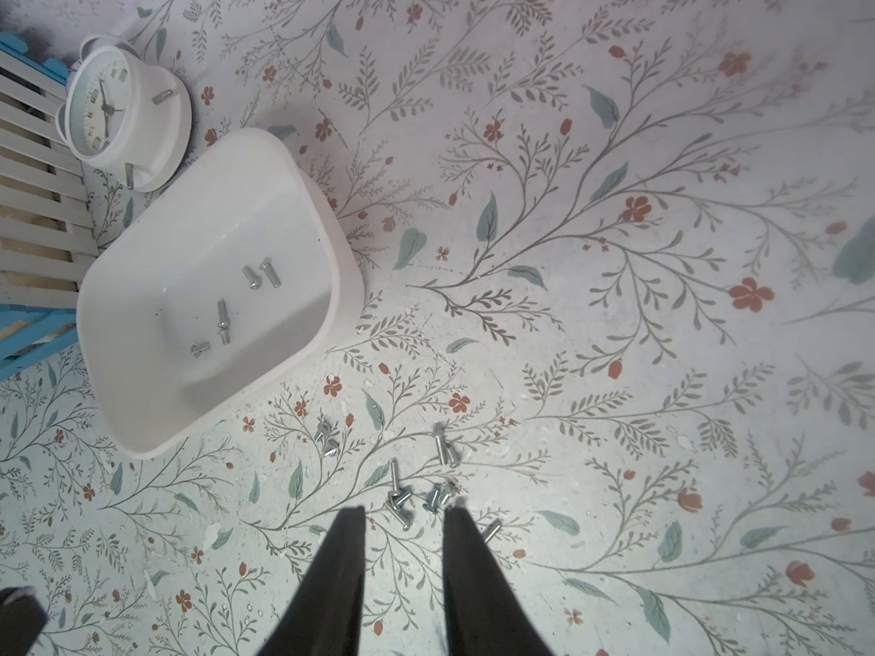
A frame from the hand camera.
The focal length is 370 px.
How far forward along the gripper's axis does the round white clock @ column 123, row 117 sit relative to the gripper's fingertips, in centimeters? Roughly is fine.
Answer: 29 cm.
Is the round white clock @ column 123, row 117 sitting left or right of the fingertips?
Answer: Left.
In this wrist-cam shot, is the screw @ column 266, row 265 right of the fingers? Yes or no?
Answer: No.
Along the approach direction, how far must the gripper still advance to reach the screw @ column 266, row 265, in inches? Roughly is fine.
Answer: 10 in.
